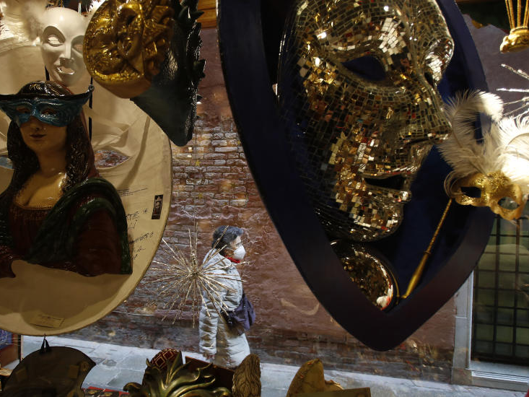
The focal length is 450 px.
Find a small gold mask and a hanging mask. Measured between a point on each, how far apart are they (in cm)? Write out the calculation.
Small gold mask: at (490, 193), depth ~ 78.2 cm
Hanging mask: at (38, 104), depth ~ 85.4 cm
Gap in the image plane ~ 83.0 cm
Depth gap = 85.4 - 78.2 = 7.2 cm
Total distance = sqrt(gap in the image plane**2 + depth gap**2) = sqrt(83.0**2 + 7.2**2) = 83.3 cm
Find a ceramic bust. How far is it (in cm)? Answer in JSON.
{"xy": [48, 194], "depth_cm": 91.1}
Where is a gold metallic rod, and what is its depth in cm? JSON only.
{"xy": [426, 254], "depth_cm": 83.1}
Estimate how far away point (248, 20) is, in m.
0.623
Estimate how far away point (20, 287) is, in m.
0.961
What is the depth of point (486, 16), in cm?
105.7
